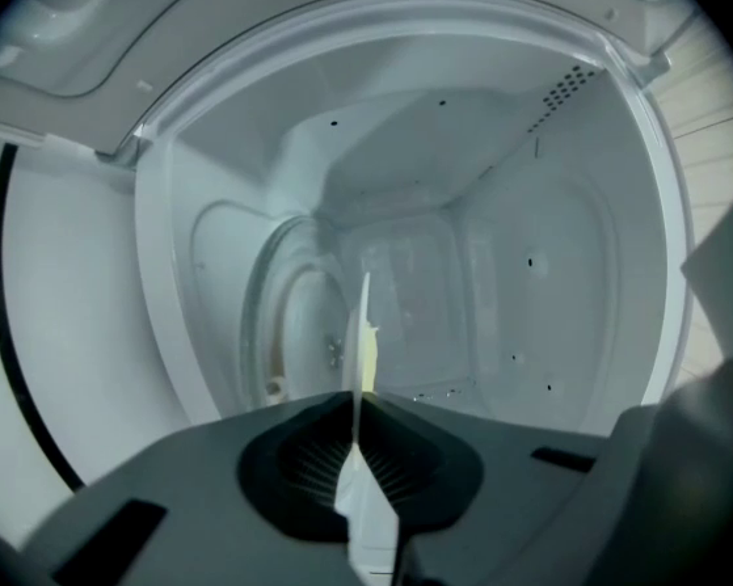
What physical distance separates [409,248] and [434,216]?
0.168 feet

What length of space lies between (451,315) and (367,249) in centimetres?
15.2

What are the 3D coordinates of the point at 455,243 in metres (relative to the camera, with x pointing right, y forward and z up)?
(0.116, 0.244, 0.065)

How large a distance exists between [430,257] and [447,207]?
0.068 metres

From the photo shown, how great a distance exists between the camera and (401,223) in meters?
0.243

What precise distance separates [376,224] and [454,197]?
9.8 centimetres

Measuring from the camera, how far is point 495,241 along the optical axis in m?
0.187

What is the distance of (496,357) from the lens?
0.226m

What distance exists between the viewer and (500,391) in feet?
0.706

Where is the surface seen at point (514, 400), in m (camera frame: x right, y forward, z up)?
(0.176, 0.187, -0.125)

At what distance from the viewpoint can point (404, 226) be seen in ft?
0.802

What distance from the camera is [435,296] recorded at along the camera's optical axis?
0.891ft

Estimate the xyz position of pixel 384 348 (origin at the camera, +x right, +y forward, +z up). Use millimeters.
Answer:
(28, 293, -84)

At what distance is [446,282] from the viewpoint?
0.265 metres

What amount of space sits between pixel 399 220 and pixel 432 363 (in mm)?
217

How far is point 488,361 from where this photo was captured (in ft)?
0.791

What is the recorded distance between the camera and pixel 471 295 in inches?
10.02
